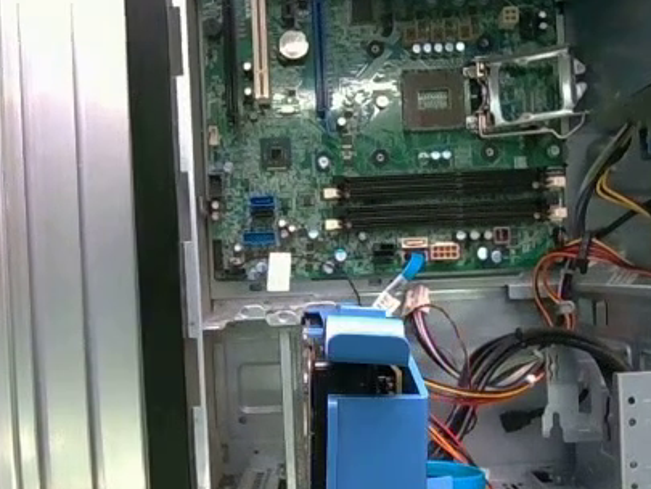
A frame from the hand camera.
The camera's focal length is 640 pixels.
The distance from the camera to the surface at (462, 399) is thirty-seven centimetres.
The surface at (542, 449) is at a depth of forty-five centimetres.
The surface at (15, 369) has a depth from the camera of forty-six centimetres.
The surface at (505, 142) appears at a camera distance of forty-four centimetres.
From the lens, the surface at (49, 16) is about forty-seven centimetres away.
In camera coordinates, the surface at (222, 113) has a depth of forty-four centimetres.
The surface at (47, 253) appears at a camera distance of forty-six centimetres.
